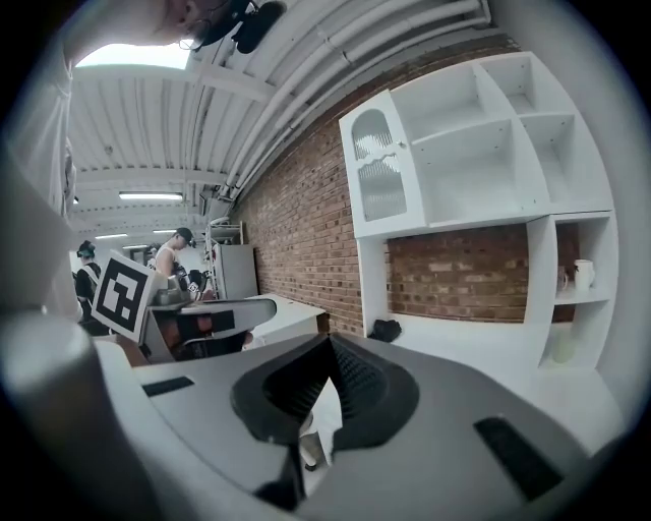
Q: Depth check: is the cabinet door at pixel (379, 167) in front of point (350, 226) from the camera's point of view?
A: Yes.
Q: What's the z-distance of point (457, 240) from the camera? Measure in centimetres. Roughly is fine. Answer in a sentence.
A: In camera coordinates, point (457, 240) has a depth of 62 cm.
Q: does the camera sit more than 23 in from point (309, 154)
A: Yes.
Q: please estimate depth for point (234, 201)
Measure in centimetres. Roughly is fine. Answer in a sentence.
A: In camera coordinates, point (234, 201) has a depth of 297 cm.
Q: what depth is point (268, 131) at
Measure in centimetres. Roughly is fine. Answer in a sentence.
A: From the viewpoint of this photo, point (268, 131) is 132 cm away.
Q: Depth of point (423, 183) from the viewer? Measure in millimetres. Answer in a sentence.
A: Seen from the camera, point (423, 183) lies at a depth of 495 mm.
